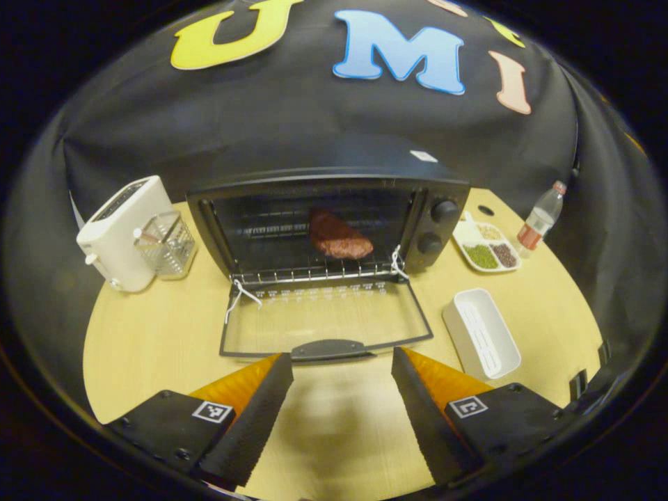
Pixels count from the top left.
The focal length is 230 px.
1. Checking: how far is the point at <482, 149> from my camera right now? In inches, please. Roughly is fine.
20 inches
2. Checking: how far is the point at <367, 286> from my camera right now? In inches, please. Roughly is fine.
13 inches
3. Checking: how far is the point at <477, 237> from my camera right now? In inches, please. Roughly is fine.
16 inches
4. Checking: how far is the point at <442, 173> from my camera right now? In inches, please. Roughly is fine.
9 inches
